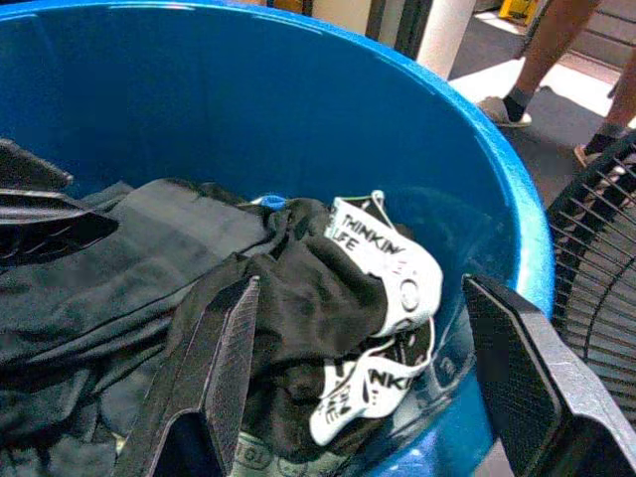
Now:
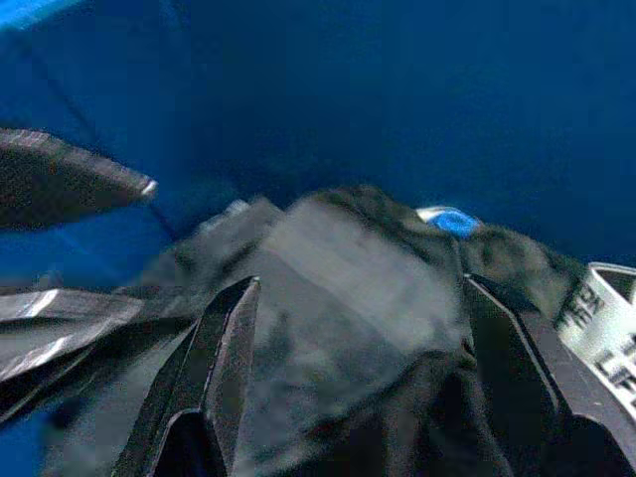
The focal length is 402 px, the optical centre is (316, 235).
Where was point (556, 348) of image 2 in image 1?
on the gripper
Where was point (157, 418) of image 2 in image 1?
on the gripper
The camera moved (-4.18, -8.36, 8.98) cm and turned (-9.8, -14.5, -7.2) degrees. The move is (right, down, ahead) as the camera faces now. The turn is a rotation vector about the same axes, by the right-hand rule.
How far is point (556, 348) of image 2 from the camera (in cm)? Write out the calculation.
In image 1: it moves with the camera, so can't triangulate
Estimated depth ~ 7.5 cm
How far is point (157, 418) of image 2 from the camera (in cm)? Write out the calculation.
In image 1: it moves with the camera, so can't triangulate
Estimated depth ~ 6.5 cm
